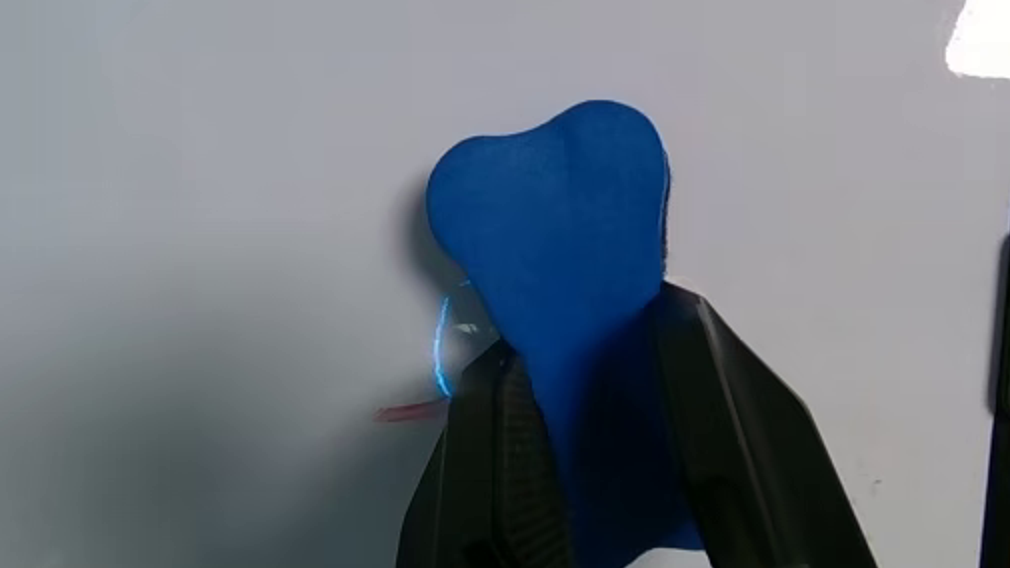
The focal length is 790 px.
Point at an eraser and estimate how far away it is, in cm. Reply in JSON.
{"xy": [563, 249], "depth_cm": 12.8}
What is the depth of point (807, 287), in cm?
17.5
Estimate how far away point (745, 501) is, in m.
0.08
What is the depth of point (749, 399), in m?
0.10
